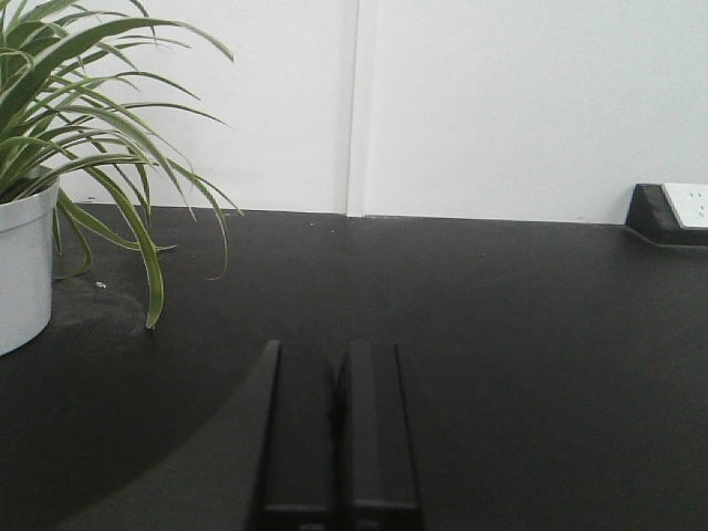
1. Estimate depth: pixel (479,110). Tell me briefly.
From the viewpoint of this photo, pixel (479,110) is 80.3 centimeters away.
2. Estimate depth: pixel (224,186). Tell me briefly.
From the viewpoint of this photo, pixel (224,186) is 80.9 centimeters away.
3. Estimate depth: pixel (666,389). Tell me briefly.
From the viewpoint of this photo, pixel (666,389) is 44.3 centimeters away.
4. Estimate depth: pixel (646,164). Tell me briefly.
From the viewpoint of this photo, pixel (646,164) is 84.8 centimeters away.
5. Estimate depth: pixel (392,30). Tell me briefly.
From the viewpoint of this photo, pixel (392,30) is 76.1 centimeters away.
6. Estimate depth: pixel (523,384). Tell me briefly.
From the viewpoint of this photo, pixel (523,384) is 44.0 centimeters away.
